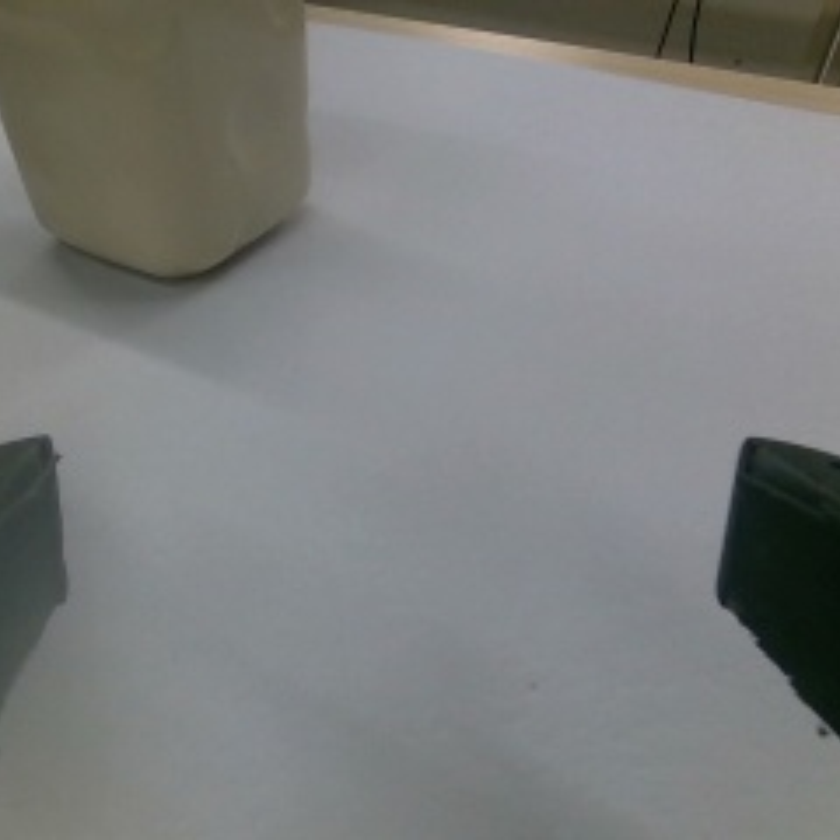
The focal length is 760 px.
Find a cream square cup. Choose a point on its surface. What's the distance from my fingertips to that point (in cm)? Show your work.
Where the fingertips would meet: pixel (381, 463), depth ≈ 11.2 cm
Cream square cup: pixel (148, 120), depth ≈ 20.8 cm
Ahead = object depth - fingertip depth = 20.8 - 11.2 = 9.6 cm
Right of the fingertips ≈ -5.6 cm
Down from the fingertips ≈ -8.8 cm
Total distance = sqrt(ahead^2 + right^2 + down^2) = sqrt(9.6^2 + (-5.6)^2 + (-8.8)^2) = 14.2 cm
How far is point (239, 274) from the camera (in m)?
0.251
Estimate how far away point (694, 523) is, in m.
0.167
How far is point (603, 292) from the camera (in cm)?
23.4
